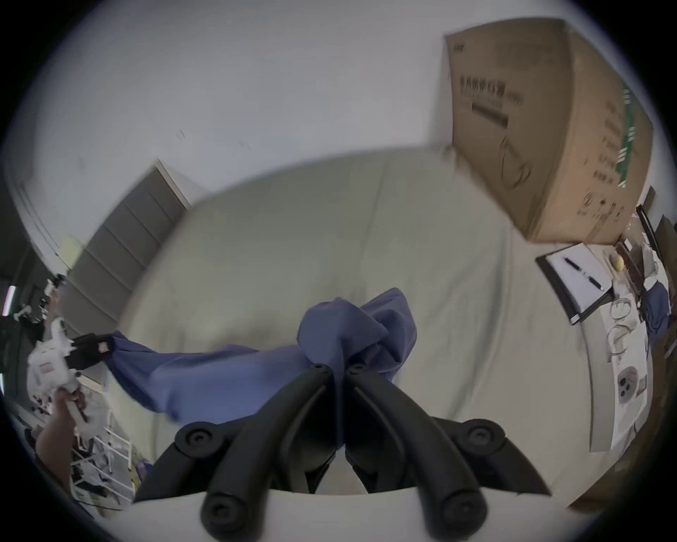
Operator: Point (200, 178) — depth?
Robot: It's roughly 89.5 cm from the lens.
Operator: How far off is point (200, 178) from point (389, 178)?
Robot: Estimated: 103.6 cm.
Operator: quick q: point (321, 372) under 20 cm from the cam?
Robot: yes
